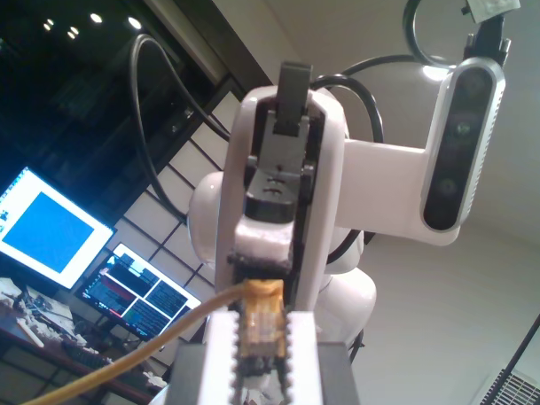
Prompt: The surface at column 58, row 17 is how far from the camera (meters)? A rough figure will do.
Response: 2.7 m

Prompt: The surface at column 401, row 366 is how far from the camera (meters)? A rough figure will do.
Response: 3.0 m

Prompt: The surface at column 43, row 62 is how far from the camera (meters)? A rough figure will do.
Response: 2.6 m

